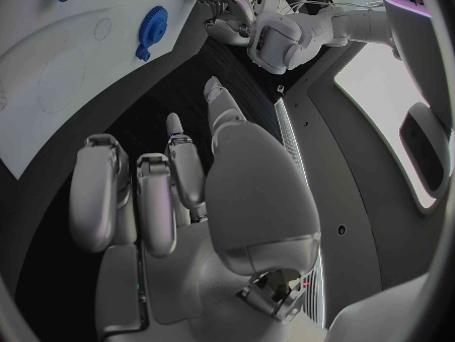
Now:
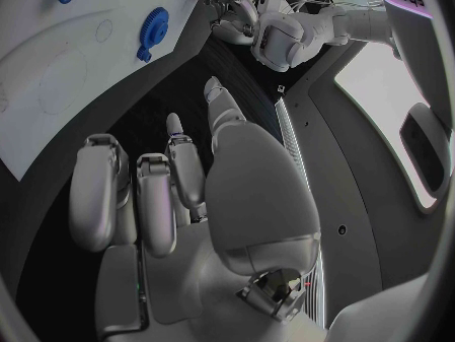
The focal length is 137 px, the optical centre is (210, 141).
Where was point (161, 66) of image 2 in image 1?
[160, 65]
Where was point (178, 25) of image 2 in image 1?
[177, 25]
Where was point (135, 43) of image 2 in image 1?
[134, 41]
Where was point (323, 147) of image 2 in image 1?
[323, 147]
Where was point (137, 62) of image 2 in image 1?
[136, 61]
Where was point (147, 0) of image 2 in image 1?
out of view
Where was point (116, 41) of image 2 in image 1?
[114, 39]
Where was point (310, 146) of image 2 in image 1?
[309, 146]
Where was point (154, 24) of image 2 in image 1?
[153, 23]
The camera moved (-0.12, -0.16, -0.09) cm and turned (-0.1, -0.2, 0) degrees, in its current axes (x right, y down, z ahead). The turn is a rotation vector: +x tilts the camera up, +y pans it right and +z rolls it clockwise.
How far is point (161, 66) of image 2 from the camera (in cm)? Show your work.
In image 1: (160, 65)
Lens distortion: too large to triangulate
Depth ≈ 36.9 cm
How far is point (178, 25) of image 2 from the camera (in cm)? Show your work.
In image 1: (177, 25)
Lens distortion: too large to triangulate
Depth ≈ 27.5 cm
